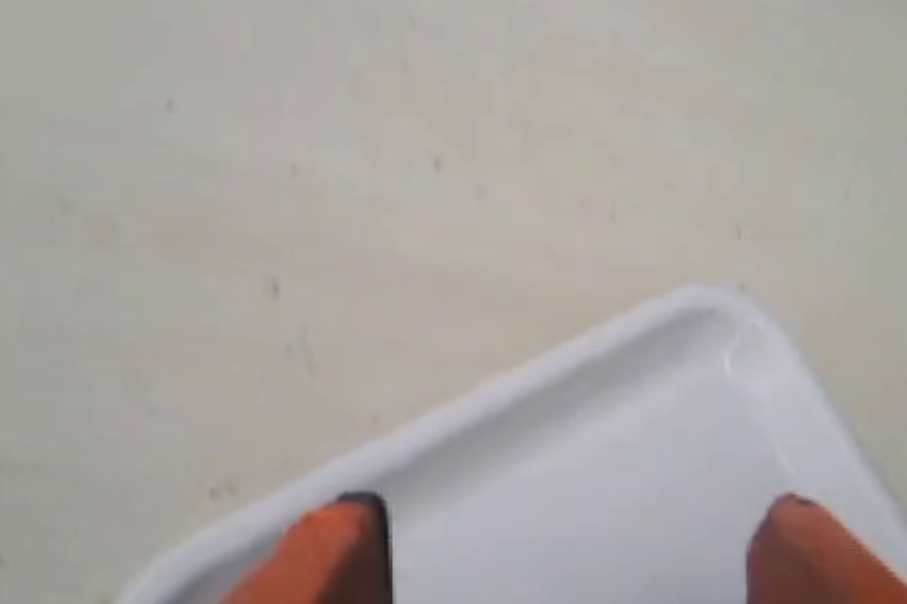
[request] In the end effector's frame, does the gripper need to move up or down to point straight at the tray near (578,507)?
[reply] down
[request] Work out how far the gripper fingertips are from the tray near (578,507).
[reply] 118 millimeters
